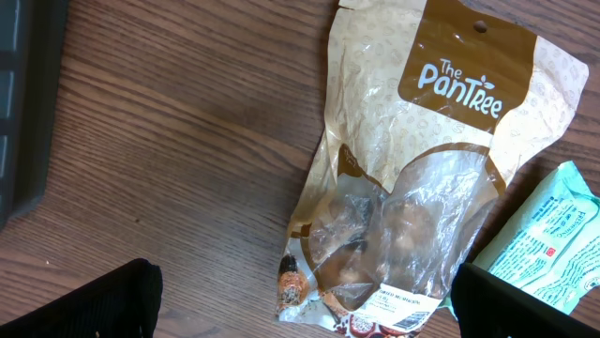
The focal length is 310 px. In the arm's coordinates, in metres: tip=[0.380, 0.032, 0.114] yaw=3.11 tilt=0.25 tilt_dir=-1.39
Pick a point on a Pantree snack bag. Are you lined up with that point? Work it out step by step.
Pantree snack bag: pixel (455, 89)
Spot straight below the gripper: (308, 183)
Error right in the image ≈ 0.075 m
Error up in the image ≈ 0.061 m
Image right, in the arm's axes = (cos(yaw), sin(yaw)) = (cos(3.11), sin(3.11)) = (-1.000, 0.032)
Image up, in the arm's axes = (-sin(yaw), cos(yaw)) = (-0.032, -1.000)
Move = error right × image right + error up × image up = 0.075 × (-1.000, 0.032) + 0.061 × (-0.032, -1.000) = (-0.077, -0.059) m
Goal = tip + move = (0.380, 0.032) + (-0.077, -0.059) = (0.303, -0.027) m
Length of the move = √((-0.077)² + (-0.059)²) = 0.097 m
Lined up (within 0.02 m)? 0.097 ≥ 0.02, so no
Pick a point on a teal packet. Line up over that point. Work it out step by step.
Teal packet: pixel (540, 254)
Spot straight below the gripper: (308, 183)
Error right in the image ≈ 0.144 m
Error up in the image ≈ -0.036 m
Image right, in the arm's axes = (cos(yaw), sin(yaw)) = (cos(3.11), sin(3.11)) = (-1.000, 0.032)
Image up, in the arm's axes = (-sin(yaw), cos(yaw)) = (-0.032, -1.000)
Move = error right × image right + error up × image up = 0.144 × (-1.000, 0.032) + (-0.036) × (-0.032, -1.000) = (-0.143, 0.041) m
Goal = tip + move = (0.380, 0.032) + (-0.143, 0.041) = (0.237, 0.073) m
Length of the move = √((-0.143)² + 0.041²) = 0.149 m
Lined up before moving (within 0.02 m)? 0.149 ≥ 0.02, so no
